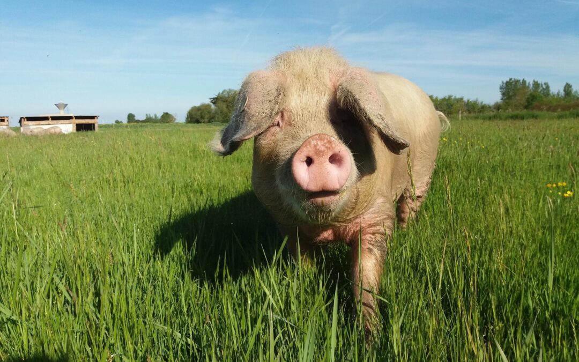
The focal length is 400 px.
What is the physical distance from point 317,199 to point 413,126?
2.31 metres

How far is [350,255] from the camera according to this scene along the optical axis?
2.69 metres

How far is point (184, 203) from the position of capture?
4344mm

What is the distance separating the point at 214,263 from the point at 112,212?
1.26m

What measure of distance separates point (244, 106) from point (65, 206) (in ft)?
9.74

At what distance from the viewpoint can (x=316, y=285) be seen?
7.12ft

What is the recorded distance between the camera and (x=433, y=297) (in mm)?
1867

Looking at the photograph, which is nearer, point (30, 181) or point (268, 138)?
point (268, 138)

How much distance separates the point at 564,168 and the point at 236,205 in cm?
444

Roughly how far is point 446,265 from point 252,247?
5.69ft

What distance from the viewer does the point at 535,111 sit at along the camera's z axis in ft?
131

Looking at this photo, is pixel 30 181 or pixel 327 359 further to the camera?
pixel 30 181

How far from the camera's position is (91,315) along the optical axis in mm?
1792

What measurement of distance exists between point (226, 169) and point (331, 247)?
11.1ft

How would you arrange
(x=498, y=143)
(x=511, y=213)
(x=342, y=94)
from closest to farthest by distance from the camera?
(x=342, y=94)
(x=511, y=213)
(x=498, y=143)

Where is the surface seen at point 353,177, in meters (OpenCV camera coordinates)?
(0.34, -0.02, 2.11)

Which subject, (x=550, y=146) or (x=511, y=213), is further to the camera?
(x=550, y=146)

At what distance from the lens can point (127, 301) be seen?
7.09 ft

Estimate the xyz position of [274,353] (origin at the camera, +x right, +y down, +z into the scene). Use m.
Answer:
(-0.07, 0.78, 1.80)

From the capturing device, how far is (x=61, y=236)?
267 cm

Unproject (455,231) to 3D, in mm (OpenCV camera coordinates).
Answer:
(1150, 353, 2756)

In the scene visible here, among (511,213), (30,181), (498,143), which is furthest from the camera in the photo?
(498,143)

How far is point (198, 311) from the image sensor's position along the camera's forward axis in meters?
2.03
